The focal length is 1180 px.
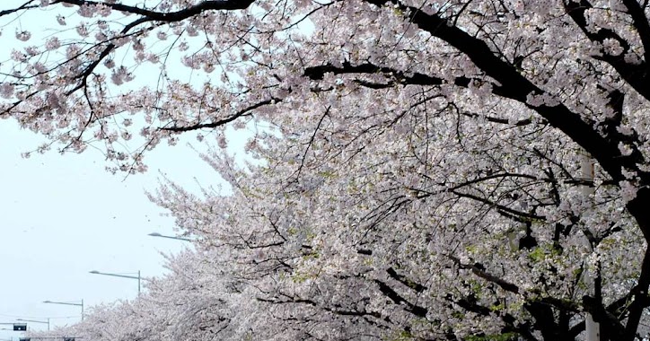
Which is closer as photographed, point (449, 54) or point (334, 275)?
point (449, 54)

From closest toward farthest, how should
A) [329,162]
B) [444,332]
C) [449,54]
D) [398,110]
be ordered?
[449,54] → [398,110] → [329,162] → [444,332]

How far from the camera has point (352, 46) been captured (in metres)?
11.7

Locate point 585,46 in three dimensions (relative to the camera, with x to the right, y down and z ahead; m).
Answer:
(2.23, -1.06, 10.04)

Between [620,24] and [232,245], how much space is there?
17.3 m

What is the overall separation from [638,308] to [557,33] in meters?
7.20

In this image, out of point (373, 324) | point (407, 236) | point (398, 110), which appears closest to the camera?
point (398, 110)

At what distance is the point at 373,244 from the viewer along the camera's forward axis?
2144 cm

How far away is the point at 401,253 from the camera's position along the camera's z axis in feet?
66.3

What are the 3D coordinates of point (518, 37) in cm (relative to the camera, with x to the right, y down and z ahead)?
(206, -142, 1250)

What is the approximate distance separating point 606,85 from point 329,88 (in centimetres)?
287

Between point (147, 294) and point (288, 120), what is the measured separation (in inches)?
2444

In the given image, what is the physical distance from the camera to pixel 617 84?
1232 centimetres

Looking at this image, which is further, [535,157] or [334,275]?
[334,275]

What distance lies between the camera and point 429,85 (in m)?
11.5

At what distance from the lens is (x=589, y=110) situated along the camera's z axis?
11.7m

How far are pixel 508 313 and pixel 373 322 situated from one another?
9993 mm

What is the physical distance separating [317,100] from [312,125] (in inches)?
86.3

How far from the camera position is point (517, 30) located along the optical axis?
11960mm

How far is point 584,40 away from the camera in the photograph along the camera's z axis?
407 inches

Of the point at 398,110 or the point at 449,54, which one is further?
the point at 398,110

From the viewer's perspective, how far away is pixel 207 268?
3980cm

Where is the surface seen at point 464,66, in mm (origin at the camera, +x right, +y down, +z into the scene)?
(1249, -927, 10523)
